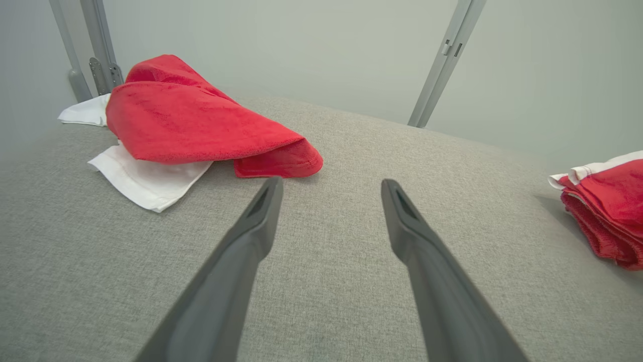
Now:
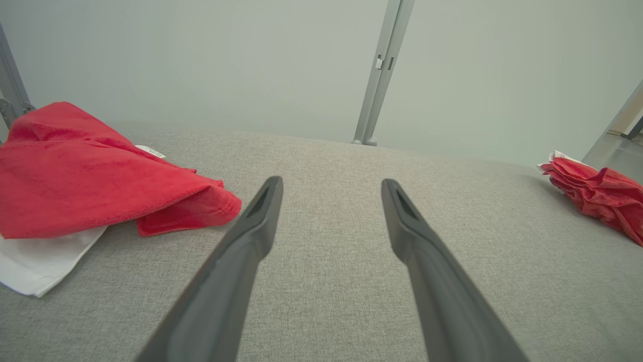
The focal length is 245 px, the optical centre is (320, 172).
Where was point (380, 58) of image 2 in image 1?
[447, 43]
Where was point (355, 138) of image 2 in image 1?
[409, 124]
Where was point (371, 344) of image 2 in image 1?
hidden
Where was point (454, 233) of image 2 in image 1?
[521, 219]
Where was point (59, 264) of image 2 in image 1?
[171, 189]
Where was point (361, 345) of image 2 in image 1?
hidden
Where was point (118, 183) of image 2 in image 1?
[227, 126]
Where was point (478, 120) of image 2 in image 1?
[544, 120]
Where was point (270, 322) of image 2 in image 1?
[350, 263]
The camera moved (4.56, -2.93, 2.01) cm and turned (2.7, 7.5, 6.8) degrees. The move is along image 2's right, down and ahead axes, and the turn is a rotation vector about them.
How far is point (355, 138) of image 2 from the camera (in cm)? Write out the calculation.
In image 1: (409, 124)
Lens distortion: small
With the camera's turn undone = (409, 124) rotated by (-2.7, -7.5, -6.8) degrees = (368, 130)
Disparity in x = 368 − 355 = 13 px
Pixels from centre = 368 − 320 = 48 px
Depth = (focal length × move right − pixels from centre × move ahead) ÷ disparity = (245 × 4.56 − 48 × 2.01) ÷ 13 = (1117.2 − 96.48) ÷ 13 = 1020.72 ÷ 13 = 78.5 cm
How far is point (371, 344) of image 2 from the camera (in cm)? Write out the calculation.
In image 1: hidden, so can't triangulate
Depth ≈ 18.1 cm
